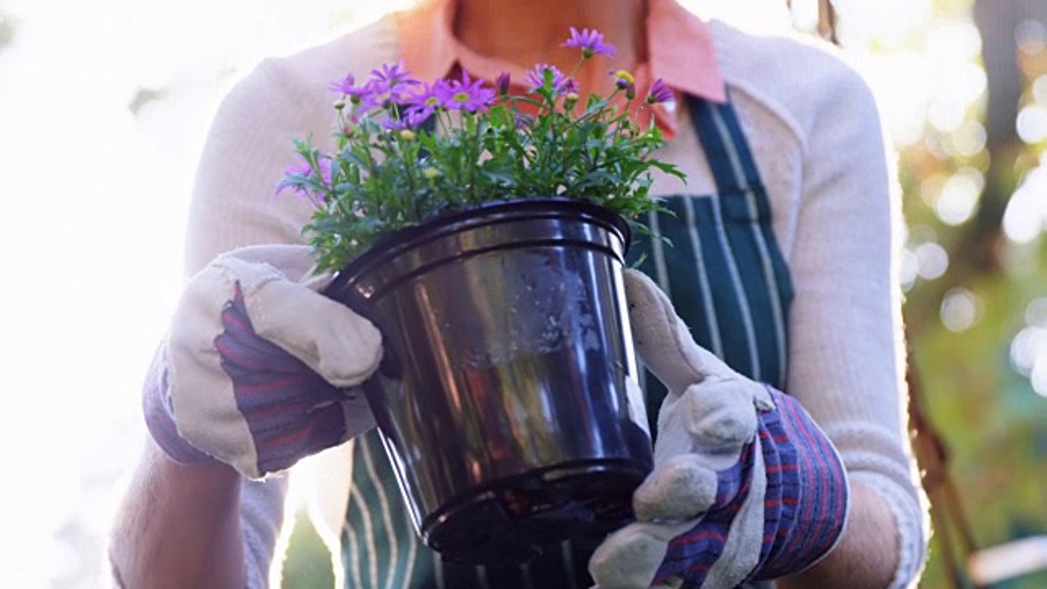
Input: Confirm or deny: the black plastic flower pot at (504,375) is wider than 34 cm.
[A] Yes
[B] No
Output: B
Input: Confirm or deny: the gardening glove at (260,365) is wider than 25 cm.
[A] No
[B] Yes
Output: A
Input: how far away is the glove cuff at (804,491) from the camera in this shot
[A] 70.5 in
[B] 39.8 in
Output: A
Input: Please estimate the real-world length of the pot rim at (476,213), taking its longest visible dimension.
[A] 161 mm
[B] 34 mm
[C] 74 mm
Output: A
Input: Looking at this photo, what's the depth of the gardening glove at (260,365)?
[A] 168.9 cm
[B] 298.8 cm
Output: A
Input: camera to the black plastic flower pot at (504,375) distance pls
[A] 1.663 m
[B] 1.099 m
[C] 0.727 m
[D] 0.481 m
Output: A
